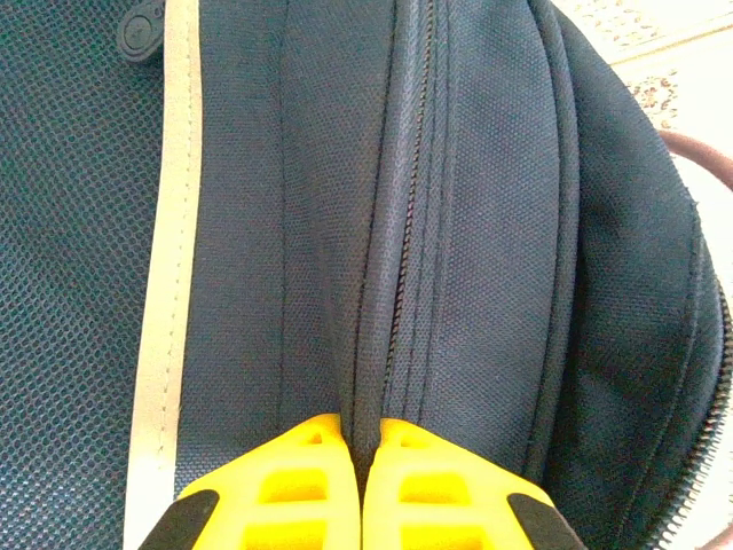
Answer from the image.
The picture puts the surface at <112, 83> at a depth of 13.3 cm.
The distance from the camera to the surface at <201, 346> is 11.2 cm.
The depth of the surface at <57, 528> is 11.0 cm.
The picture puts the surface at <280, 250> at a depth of 11.7 cm.
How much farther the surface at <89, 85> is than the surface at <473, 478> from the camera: 6.1 cm.
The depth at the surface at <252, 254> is 11.5 cm.
